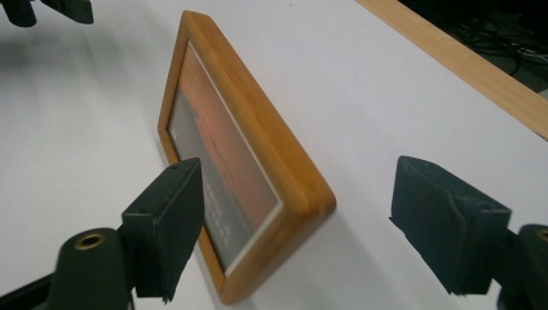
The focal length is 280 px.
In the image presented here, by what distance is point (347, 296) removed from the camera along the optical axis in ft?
0.666

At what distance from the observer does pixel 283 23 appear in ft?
1.290

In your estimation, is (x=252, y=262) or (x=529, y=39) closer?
(x=252, y=262)

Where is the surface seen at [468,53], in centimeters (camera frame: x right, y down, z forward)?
(27.4, -14.2, 39.2)

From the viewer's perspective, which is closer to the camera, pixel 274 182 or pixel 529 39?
pixel 274 182

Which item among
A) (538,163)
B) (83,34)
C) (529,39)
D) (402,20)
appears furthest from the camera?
(529,39)

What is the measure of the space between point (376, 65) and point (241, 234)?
28.5 cm

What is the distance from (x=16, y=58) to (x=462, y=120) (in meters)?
0.513

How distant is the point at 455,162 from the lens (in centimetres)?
27.2

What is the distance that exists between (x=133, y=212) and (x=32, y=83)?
1.151 feet

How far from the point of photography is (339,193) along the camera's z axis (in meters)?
0.249

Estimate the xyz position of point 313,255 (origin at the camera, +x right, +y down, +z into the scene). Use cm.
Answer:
(3.1, 7.8, 21.8)

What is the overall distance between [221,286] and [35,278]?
0.138m

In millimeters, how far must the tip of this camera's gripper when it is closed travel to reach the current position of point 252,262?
74

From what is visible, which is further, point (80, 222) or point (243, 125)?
point (80, 222)

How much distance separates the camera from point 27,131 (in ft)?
0.894

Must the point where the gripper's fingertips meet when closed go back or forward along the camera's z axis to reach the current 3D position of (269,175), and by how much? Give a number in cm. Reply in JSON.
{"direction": "forward", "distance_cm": 2.4}

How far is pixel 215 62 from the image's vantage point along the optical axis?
0.168 meters

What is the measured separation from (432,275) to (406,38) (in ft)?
1.059

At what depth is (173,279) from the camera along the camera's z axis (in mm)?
70

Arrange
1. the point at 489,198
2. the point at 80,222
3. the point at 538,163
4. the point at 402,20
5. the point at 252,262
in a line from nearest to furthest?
the point at 489,198
the point at 252,262
the point at 80,222
the point at 538,163
the point at 402,20

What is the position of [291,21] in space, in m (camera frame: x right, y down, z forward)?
(0.025, -0.190, 0.398)

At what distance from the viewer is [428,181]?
79 mm

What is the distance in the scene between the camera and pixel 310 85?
325mm

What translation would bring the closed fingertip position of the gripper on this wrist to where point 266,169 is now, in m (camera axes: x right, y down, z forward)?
(-0.012, 0.001, 0.024)

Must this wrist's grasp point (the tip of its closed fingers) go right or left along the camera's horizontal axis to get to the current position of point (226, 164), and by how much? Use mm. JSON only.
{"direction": "left", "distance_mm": 37}

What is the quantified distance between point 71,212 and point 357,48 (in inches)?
14.22
